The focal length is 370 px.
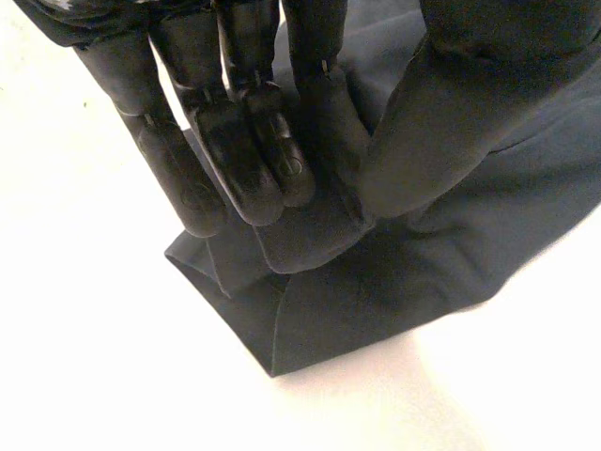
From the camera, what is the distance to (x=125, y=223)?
393mm

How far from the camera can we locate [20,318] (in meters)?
0.335

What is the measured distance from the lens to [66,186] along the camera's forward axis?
22.27 inches

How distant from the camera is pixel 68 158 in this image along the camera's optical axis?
0.555 metres

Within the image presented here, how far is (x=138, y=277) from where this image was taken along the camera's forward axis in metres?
0.283

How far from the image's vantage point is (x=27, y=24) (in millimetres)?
482

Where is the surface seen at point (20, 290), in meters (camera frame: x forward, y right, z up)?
(0.393, -0.303, -0.067)

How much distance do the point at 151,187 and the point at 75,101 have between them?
0.747ft

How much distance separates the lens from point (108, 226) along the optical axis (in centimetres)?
40.9

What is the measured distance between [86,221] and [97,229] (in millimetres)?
60

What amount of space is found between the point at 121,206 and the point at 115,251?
11.0cm

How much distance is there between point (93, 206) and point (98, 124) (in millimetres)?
145

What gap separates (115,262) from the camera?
1.085ft

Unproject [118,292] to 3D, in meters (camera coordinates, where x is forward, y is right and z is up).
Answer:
(0.280, -0.139, -0.049)

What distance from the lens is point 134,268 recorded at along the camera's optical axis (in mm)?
298

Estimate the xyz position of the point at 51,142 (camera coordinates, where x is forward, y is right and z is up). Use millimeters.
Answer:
(537, -368, 127)
